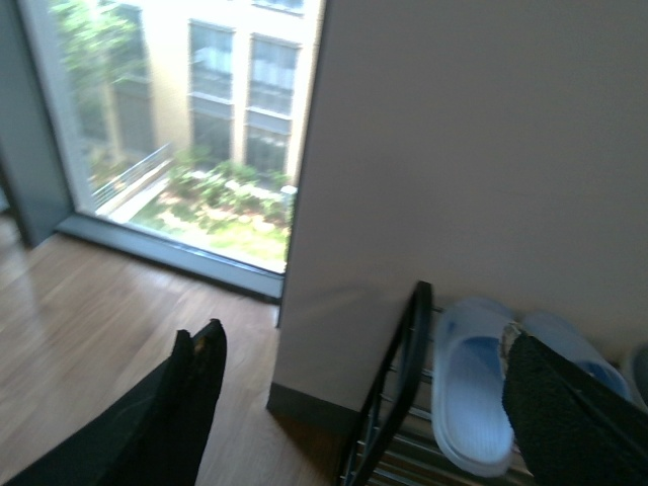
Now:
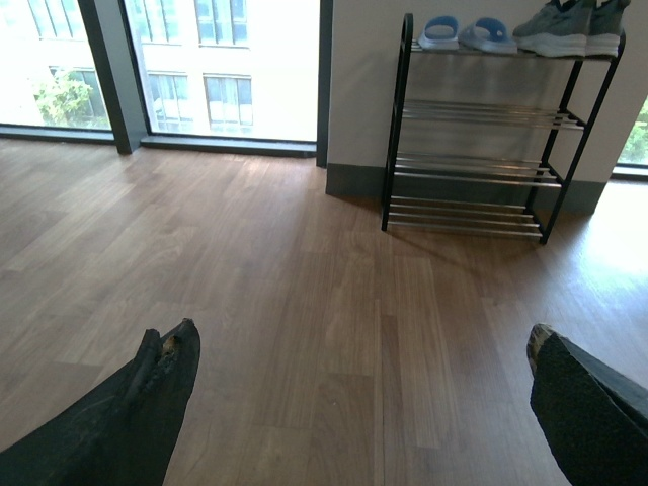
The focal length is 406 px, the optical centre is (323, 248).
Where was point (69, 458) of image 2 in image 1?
on the gripper
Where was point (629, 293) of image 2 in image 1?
hidden
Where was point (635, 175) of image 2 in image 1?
out of view
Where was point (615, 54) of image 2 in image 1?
out of view
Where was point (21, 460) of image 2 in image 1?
on the gripper
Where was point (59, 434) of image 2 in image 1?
on the gripper
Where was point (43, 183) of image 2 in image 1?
hidden
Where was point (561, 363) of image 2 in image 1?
on the gripper
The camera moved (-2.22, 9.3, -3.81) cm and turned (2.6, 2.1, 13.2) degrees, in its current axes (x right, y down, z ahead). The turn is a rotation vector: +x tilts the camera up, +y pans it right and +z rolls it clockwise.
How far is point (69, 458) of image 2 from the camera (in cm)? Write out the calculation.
In image 1: it moves with the camera, so can't triangulate
Estimated depth ≈ 5.8 cm
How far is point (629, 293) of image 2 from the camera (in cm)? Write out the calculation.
In image 1: hidden, so can't triangulate
Estimated depth ≈ 92.8 cm
